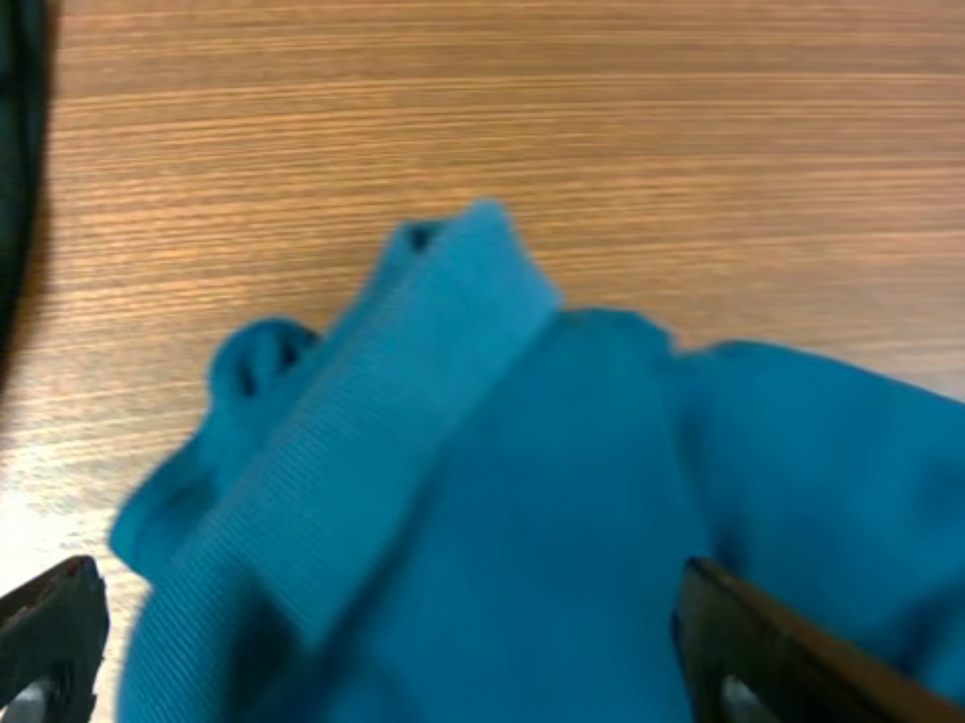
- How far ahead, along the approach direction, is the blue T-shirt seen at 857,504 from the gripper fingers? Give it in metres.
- 0.074m.
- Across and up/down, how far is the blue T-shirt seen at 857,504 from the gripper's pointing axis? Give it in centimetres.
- Right 12.7cm, then down 4.4cm.
